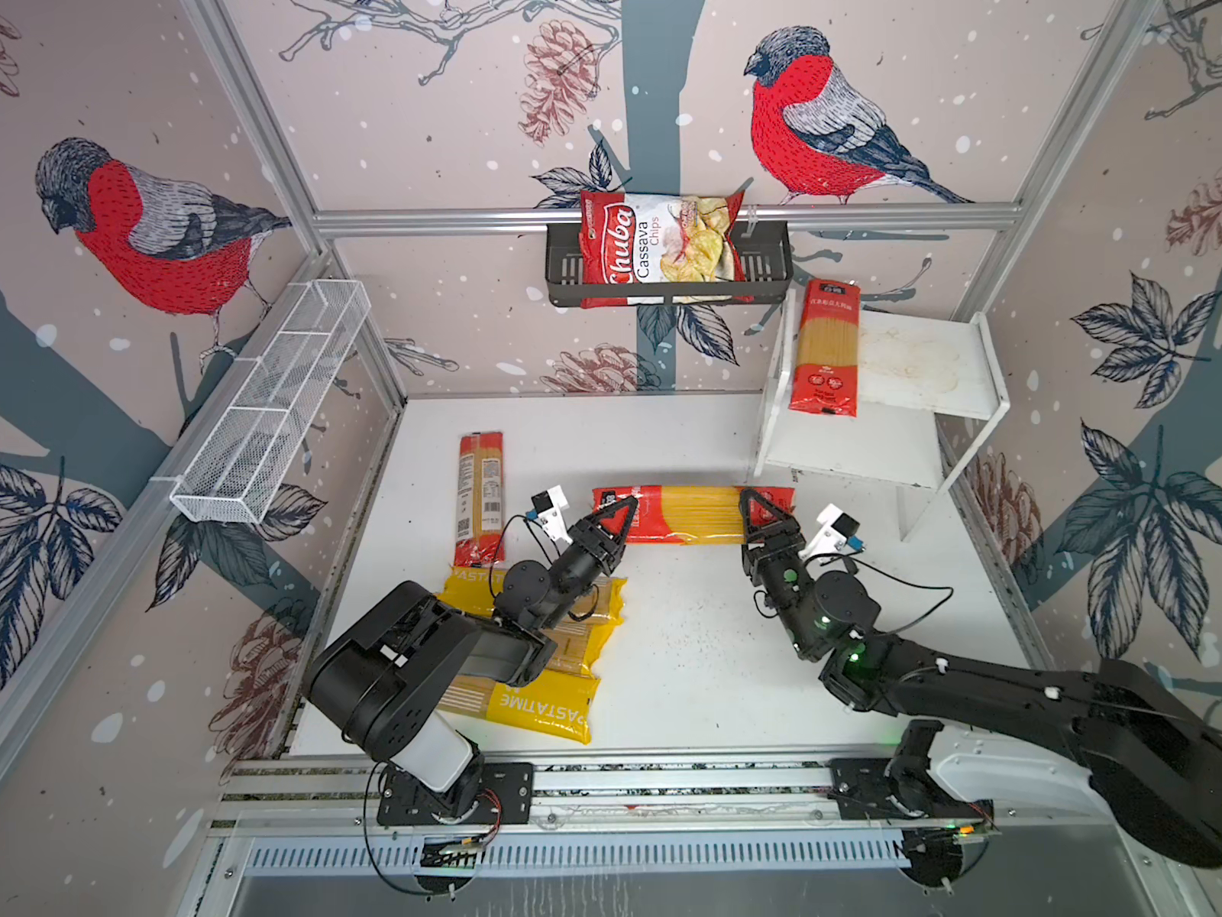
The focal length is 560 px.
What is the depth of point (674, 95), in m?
0.835
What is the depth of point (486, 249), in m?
1.022
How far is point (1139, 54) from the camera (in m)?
0.752
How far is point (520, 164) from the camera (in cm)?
90.8
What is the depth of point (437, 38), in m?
0.777
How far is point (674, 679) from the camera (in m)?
0.842
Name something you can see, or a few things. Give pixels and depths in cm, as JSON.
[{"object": "white wire mesh basket", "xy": [237, 468], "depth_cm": 71.8}, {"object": "red cassava chips bag", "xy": [625, 237], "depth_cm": 88.6}]
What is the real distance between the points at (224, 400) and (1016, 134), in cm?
122.3
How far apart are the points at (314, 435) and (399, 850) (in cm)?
66.1
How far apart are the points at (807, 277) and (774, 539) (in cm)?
60.2
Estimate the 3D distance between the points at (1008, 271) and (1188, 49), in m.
0.376
